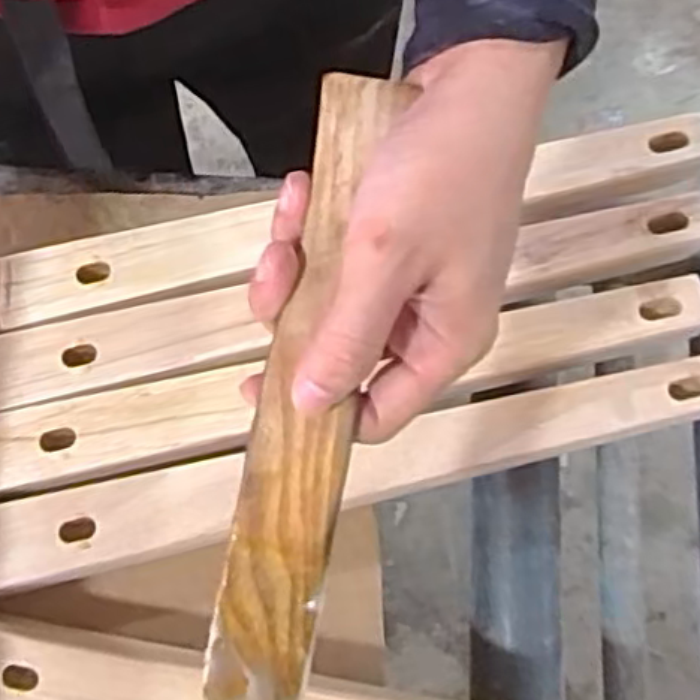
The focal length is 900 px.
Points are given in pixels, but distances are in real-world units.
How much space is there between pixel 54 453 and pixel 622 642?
0.364 meters

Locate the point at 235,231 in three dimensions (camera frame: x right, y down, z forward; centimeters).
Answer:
(-6.7, -6.9, 51.5)

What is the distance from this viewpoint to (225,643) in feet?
1.008

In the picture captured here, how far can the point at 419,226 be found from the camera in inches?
10.37

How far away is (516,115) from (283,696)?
20.7 centimetres

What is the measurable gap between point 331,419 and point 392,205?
0.253 feet

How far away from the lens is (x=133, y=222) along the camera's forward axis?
0.566 m

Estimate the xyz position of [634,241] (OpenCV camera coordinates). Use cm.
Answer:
(15.9, -6.1, 51.5)

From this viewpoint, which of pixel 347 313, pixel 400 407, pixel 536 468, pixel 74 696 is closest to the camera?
pixel 347 313

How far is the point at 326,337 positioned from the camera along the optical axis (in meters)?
0.277

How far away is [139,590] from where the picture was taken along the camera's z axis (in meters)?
0.517

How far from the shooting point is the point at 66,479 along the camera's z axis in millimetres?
483

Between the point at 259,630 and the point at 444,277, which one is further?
the point at 259,630

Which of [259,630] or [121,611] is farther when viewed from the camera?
[121,611]

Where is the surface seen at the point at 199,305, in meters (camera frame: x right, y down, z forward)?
(-0.086, -0.025, 0.506)

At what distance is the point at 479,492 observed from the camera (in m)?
0.571

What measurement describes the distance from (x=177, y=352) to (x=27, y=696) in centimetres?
19.6

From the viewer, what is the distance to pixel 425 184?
10.40 inches

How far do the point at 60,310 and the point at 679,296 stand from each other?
1.134 feet

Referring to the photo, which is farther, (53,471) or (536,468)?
(536,468)

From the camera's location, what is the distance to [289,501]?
303mm

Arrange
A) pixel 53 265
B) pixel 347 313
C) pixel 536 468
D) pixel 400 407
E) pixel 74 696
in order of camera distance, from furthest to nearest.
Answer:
pixel 536 468 → pixel 53 265 → pixel 74 696 → pixel 400 407 → pixel 347 313
